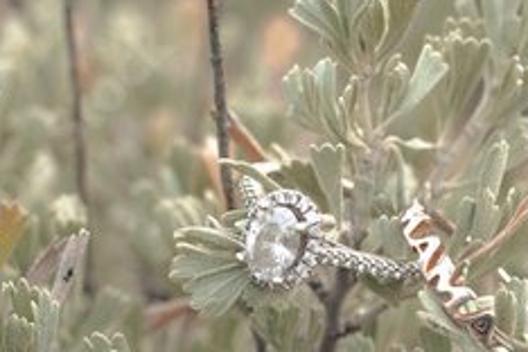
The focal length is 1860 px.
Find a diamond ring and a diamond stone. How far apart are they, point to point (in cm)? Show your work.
Diamond ring: at (298, 242), depth: about 20.9 cm
Diamond stone: at (274, 244), depth: about 20.9 cm
Offset across the image: about 0.3 cm
Depth offset = 20.9 - 20.9 = 0.0 cm
Distance = sqrt(offset across the image^2 + depth offset^2) = sqrt(0.3^2 + 0.0^2) = 0.3 cm
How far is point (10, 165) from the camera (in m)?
0.284
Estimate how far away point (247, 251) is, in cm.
20.9
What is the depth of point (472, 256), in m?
0.212
